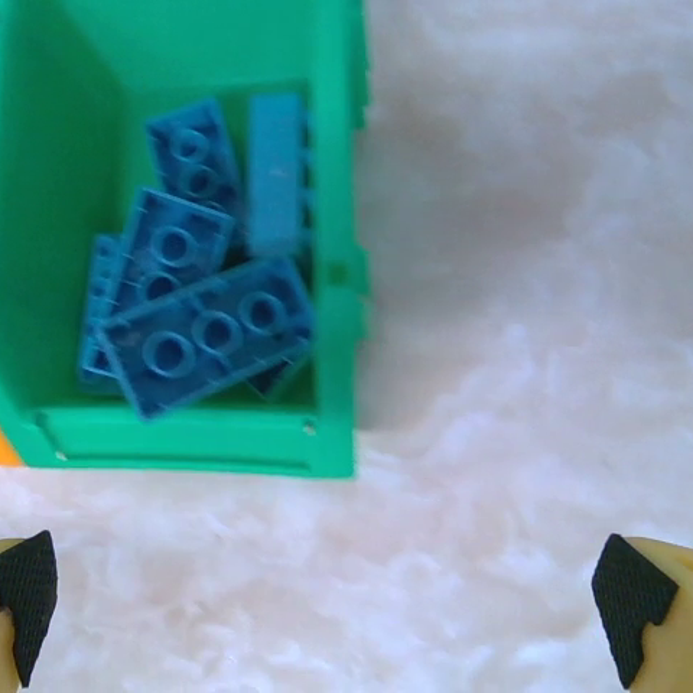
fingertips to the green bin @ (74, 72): 21 centimeters.
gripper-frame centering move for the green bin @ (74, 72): 9 centimeters to the left and 8 centimeters up.
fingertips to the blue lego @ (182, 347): 10 centimeters.
